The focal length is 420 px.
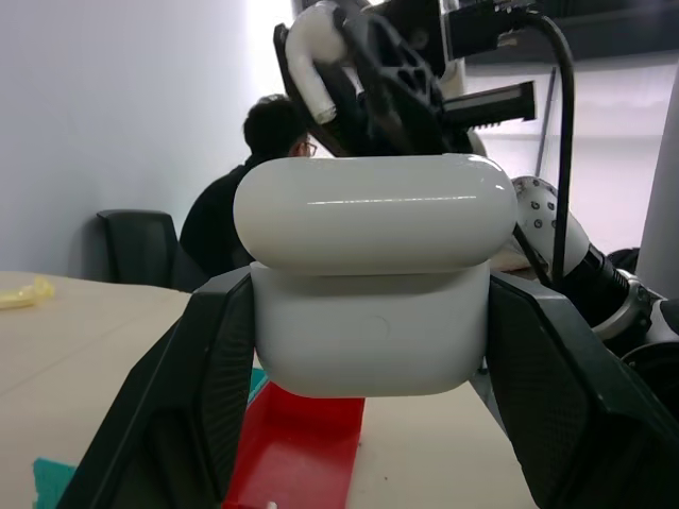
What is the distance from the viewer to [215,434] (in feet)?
0.216

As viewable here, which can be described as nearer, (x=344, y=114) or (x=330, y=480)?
(x=344, y=114)

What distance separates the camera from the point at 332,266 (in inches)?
3.11

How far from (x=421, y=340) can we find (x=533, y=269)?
198 millimetres

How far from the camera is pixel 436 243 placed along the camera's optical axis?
0.076 metres

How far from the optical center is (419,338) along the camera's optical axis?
0.084 m

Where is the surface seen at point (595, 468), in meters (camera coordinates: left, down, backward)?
(-0.038, 0.032, -0.062)

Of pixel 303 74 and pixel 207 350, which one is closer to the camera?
pixel 207 350

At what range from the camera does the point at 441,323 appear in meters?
0.085

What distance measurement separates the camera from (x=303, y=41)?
14.0 cm

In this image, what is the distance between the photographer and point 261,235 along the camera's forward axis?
0.076 m

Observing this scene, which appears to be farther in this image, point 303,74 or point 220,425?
point 303,74

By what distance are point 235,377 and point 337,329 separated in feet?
0.072

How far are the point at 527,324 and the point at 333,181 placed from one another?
4.4 cm

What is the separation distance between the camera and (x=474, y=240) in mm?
76

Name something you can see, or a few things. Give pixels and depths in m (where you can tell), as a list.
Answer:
- person [216, 226]
- case [372, 282]: 0.086 m

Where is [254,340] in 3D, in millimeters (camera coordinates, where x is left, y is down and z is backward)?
(18, 19, -90)
